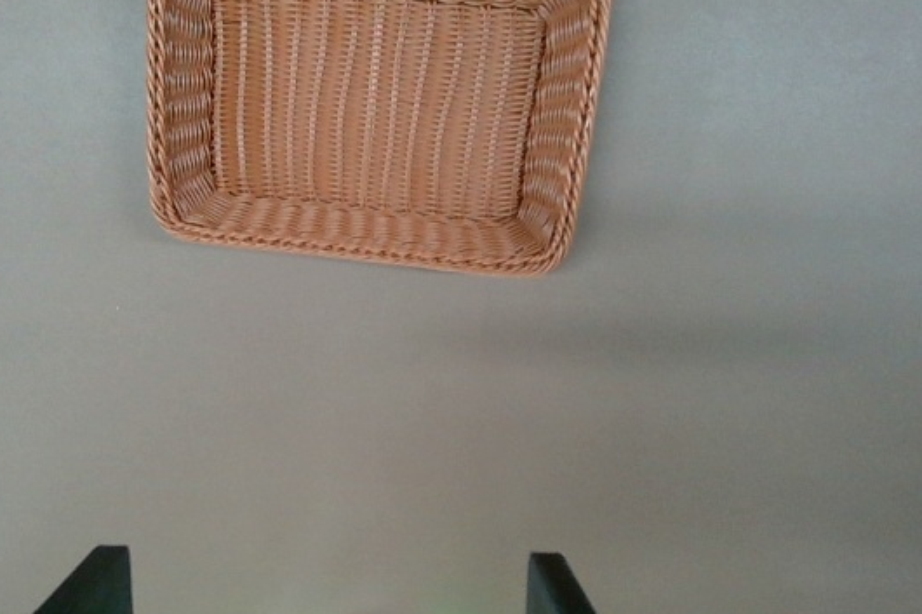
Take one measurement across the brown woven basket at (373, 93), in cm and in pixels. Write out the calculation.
Real span ≈ 34.4 cm
Edge pixels: (150, 70), (591, 115)
Apparent span = √((591 − 150)² + (115 − 70)²) = 443 px
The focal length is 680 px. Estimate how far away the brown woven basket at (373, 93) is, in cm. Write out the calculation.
Depth = focal length × real span ÷ apparent span = 680 × 34.4 ÷ 443 = 52.8 cm
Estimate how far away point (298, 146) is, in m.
0.590
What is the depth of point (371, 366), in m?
0.645
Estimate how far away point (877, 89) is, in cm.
55.5
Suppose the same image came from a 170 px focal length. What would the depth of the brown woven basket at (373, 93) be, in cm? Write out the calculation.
Depth = focal length × real span ÷ apparent span = 170 × 34.4 ÷ 443 = 13.2 cm
